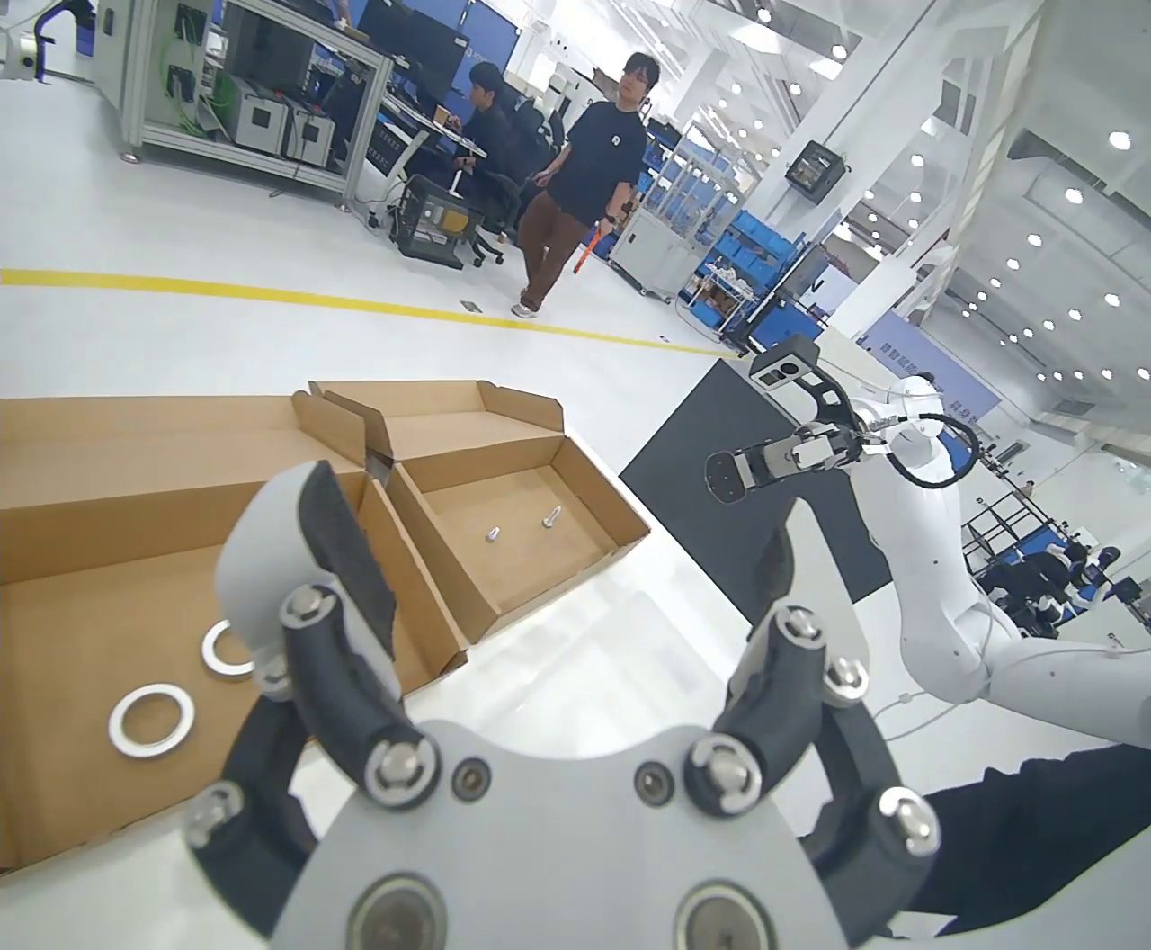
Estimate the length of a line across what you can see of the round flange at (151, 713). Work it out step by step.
Physical size ≈ 4.9 cm
Edge pixels: (151, 684), (151, 757)
Size in the image = 757 - 684 = 73 px
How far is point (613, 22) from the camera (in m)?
5.508
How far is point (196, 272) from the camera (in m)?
1.647
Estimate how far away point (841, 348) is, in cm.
111.5
